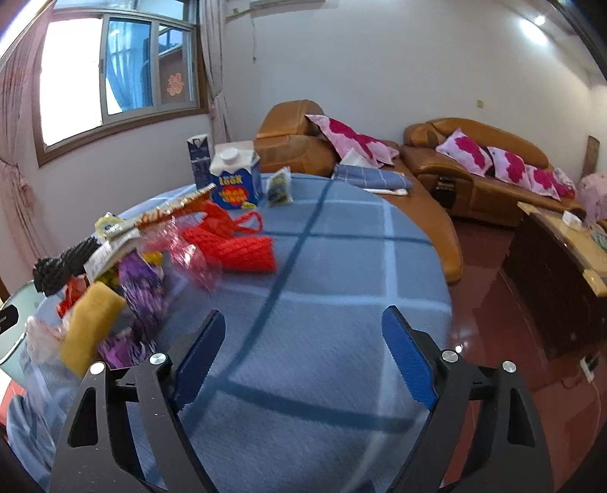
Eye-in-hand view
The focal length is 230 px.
<question>How far does the camera sit from the spot at pixel (391, 319)?</question>
<answer>10.2 cm.</answer>
<question>From where the camera is, is the spot at pixel (415, 107) the more distant one compared to the spot at pixel (167, 150)?</question>
<answer>Yep.</answer>
<question>distance from camera to the spot at pixel (188, 82)?</question>
<answer>174.0 cm.</answer>
<question>does the camera sit more than 13 cm from the spot at pixel (305, 292)</question>
<answer>Yep.</answer>
